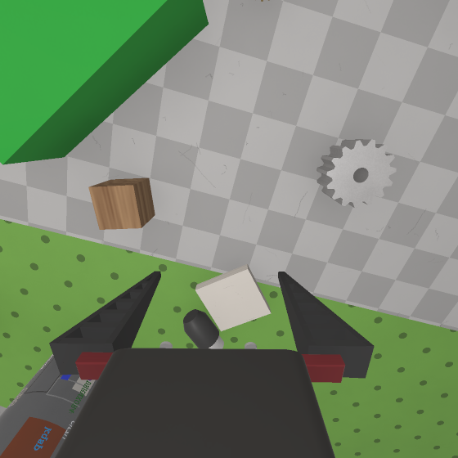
how much further forward from fingertips to the tile at [233, 298]
Answer in inches. Answer in JSON.
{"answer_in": 0.3}
You're looking through the wrist camera. How would you move to aim straight at the tile at [233, 298]? Answer in inches. Answer in JSON. Positive means right and up.
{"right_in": 0.4, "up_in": -1.0}
If I'm looking through this camera, how far away is the plug? Answer in inches. Answer in JSON.
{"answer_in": 7.5}
Tell me the sideways offset of the can relative to the end effector. Answer in inches. Answer in JSON. Count right as positive.
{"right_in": -4.5}
Estimate the sideways and vertical offset of the spot at pixel [48, 351] from the gripper's line of sight. Answer in inches. Answer in JSON. Use signs: + is right and up.
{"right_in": -6.5, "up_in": -3.9}
